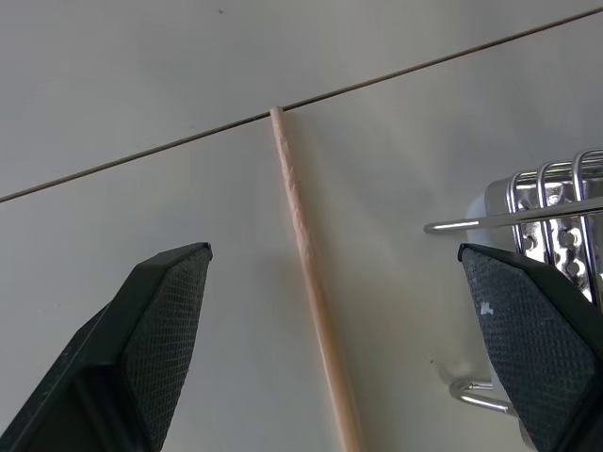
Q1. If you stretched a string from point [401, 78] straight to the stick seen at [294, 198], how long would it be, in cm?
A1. Roughly 7cm.

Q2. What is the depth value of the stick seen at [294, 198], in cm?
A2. Approximately 13cm.

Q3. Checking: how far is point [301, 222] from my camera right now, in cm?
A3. Its depth is about 12cm.

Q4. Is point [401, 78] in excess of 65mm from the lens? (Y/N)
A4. Y

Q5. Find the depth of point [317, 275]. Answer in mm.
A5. I'd estimate 119mm.

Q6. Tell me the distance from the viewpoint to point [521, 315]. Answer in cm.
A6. I'd estimate 7cm.

